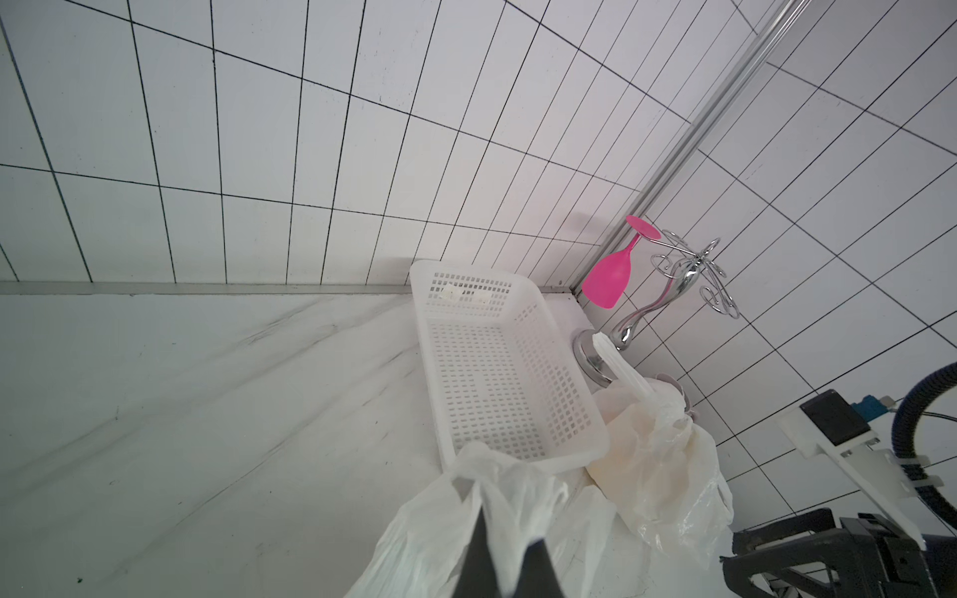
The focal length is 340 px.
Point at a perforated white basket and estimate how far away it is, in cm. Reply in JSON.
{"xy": [510, 395], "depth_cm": 59.4}
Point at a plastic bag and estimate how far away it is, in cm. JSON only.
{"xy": [659, 476], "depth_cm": 47.1}
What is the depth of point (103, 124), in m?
0.34
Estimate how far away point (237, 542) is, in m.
0.32
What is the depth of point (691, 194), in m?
0.74
